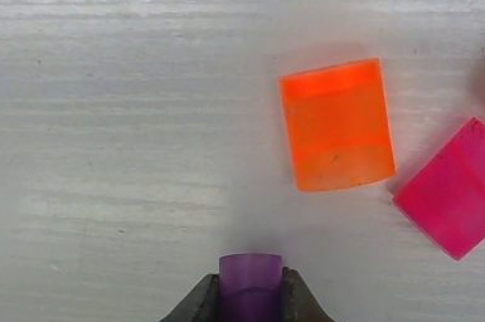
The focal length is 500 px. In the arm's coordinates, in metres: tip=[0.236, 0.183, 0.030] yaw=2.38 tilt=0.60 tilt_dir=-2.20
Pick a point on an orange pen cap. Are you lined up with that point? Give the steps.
Orange pen cap: pixel (335, 110)
Spot straight below the gripper: (251, 284)
Gap right in the image ≈ 0.024 m
Gap up in the image ≈ 0.052 m
Image right, in the arm's axes = (cos(yaw), sin(yaw)) = (cos(2.38), sin(2.38)) = (-0.724, 0.690)
Image up, in the arm's axes = (-sin(yaw), cos(yaw)) = (-0.690, -0.724)
Move = gap right × image right + gap up × image up = 0.024 × (-0.724, 0.690) + 0.052 × (-0.690, -0.724) = (-0.053, -0.021) m
Goal = tip + move = (0.236, 0.183) + (-0.053, -0.021) = (0.183, 0.162) m
Length of the move = √((-0.053)² + (-0.021)²) = 0.057 m
Lined up (within 0.02 m)? 0.057 ≥ 0.02, so no
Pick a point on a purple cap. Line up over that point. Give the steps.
Purple cap: pixel (248, 276)
Spot straight below the gripper: (251, 284)
Gap right in the image ≈ 0.002 m
Gap up in the image ≈ 0.010 m
Image right, in the arm's axes = (cos(yaw), sin(yaw)) = (cos(2.38), sin(2.38)) = (-0.724, 0.690)
Image up, in the arm's axes = (-sin(yaw), cos(yaw)) = (-0.690, -0.724)
Move = gap right × image right + gap up × image up = 0.002 × (-0.724, 0.690) + 0.010 × (-0.690, -0.724) = (-0.008, -0.006) m
Goal = tip + move = (0.236, 0.183) + (-0.008, -0.006) = (0.228, 0.177) m
Length of the move = √((-0.008)² + (-0.006)²) = 0.010 m
Lined up to begin with (within 0.02 m)? 0.010 < 0.02, so yes
